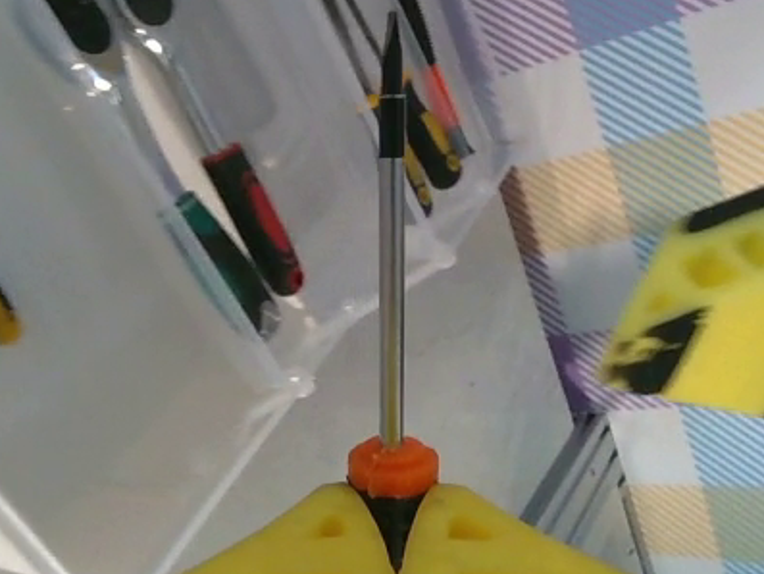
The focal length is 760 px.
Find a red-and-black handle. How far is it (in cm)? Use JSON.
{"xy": [251, 208], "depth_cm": 30.1}
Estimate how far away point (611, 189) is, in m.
0.687
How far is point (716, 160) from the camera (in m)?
0.631
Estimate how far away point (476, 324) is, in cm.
59.6
